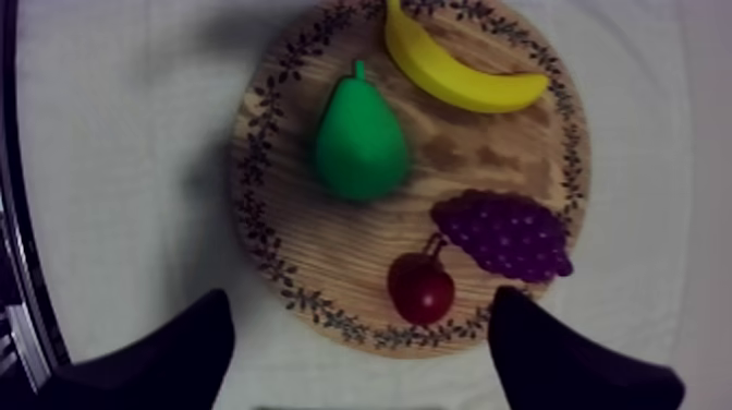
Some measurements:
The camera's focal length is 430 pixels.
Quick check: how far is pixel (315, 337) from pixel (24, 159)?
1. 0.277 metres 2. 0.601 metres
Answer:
1. 0.277 metres
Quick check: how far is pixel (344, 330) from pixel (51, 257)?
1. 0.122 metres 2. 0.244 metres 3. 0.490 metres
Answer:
2. 0.244 metres
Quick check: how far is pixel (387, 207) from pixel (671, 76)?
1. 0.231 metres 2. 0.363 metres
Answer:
2. 0.363 metres
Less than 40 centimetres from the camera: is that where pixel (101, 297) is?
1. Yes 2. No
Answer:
1. Yes
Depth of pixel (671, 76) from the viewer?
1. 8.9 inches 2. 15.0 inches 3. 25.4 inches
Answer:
2. 15.0 inches
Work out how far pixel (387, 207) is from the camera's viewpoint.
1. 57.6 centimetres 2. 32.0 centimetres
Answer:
2. 32.0 centimetres
